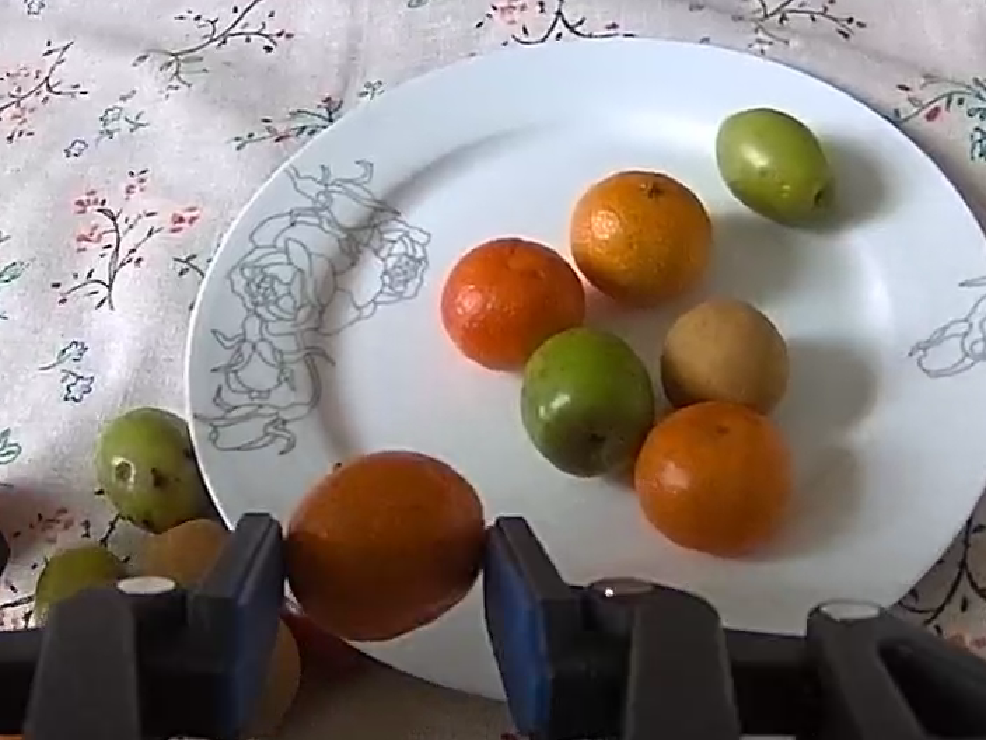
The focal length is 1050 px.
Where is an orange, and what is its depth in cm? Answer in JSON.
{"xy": [513, 292], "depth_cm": 24.0}
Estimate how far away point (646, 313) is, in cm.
25.7
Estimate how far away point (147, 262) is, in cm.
31.4
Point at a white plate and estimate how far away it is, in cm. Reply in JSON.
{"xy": [318, 348], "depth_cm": 26.8}
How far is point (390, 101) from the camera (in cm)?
31.6
